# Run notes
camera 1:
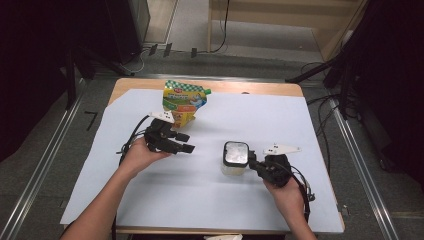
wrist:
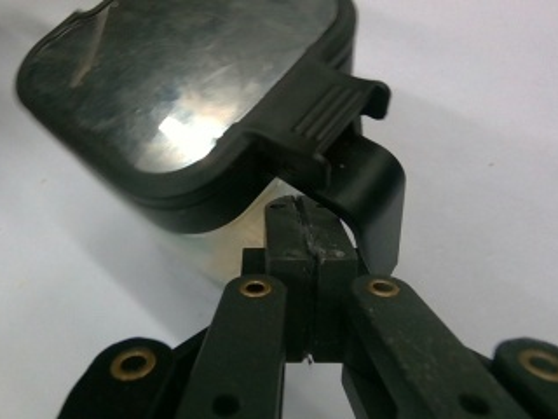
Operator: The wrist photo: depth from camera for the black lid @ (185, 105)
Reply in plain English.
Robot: It's 0.085 m away.
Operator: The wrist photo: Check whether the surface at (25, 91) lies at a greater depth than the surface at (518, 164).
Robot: no
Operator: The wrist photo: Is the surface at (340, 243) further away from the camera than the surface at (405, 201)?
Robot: no
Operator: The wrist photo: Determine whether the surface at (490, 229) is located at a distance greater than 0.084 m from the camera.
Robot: yes
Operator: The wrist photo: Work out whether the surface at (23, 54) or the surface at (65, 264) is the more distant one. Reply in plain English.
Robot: The farther one is the surface at (23, 54).
